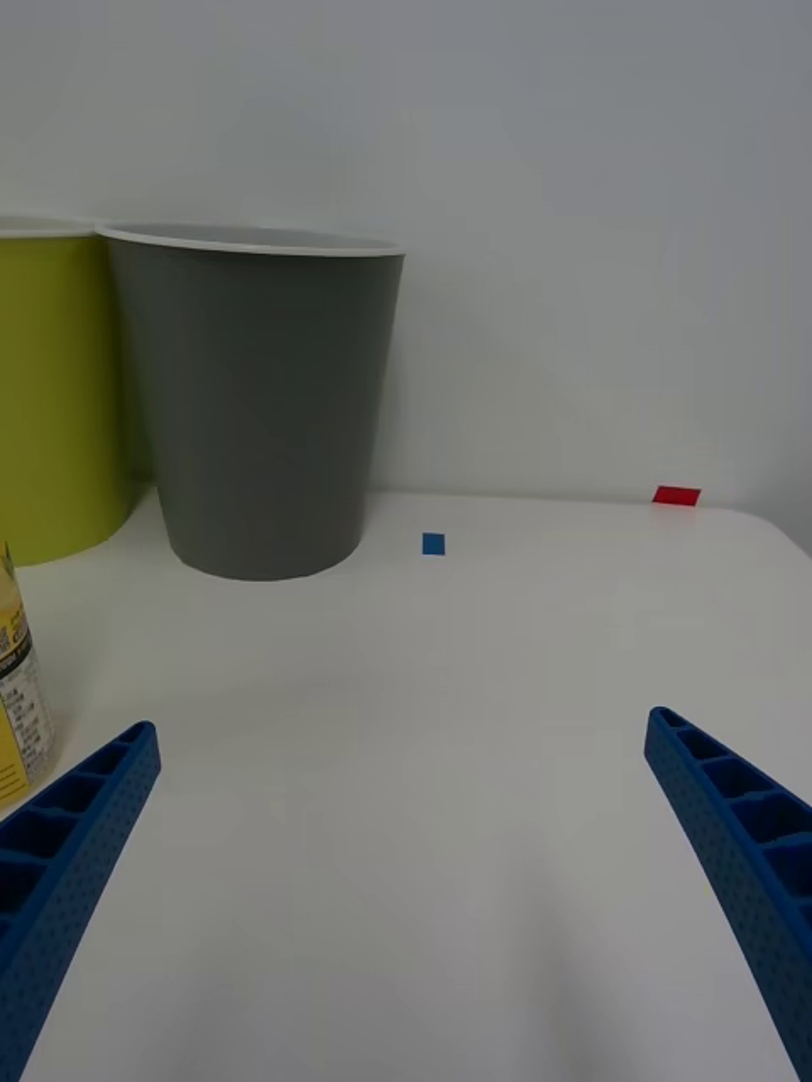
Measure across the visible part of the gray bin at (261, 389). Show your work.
Physical span: about 28.1 cm
Edge pixels: (232, 576), (252, 228)
Apparent span = sqrt((252 - 232)^2 + (576 - 228)^2) = 349 px
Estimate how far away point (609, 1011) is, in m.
0.241
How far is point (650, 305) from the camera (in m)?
0.566
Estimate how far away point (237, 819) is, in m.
0.306
